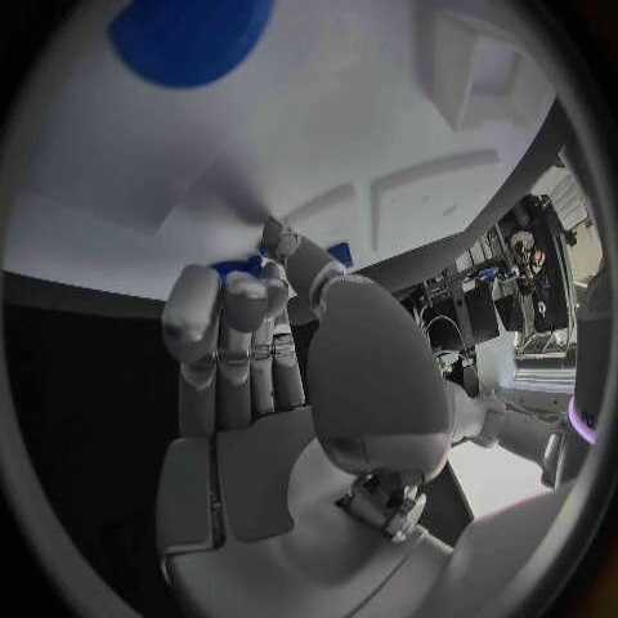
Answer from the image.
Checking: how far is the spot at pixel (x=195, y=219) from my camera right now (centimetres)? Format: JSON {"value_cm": 9.0}
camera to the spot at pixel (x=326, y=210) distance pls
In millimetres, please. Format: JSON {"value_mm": 109}
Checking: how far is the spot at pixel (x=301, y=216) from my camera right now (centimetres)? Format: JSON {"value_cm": 11.4}
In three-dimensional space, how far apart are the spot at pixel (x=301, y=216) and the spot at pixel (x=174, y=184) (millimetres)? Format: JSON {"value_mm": 81}
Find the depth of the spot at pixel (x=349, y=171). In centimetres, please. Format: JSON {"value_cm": 9.2}
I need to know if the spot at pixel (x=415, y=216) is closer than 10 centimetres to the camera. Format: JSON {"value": false}
